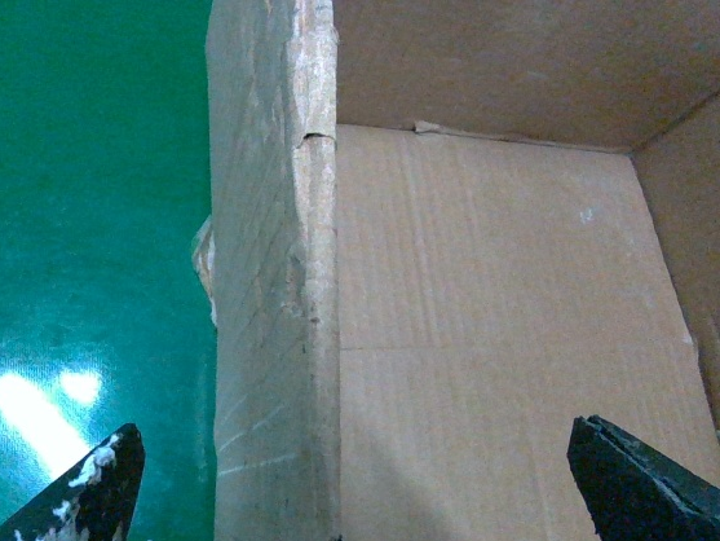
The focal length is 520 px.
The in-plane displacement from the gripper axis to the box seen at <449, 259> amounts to 71 mm to the right and 56 mm down.
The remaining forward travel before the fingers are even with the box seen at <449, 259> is 214 mm.
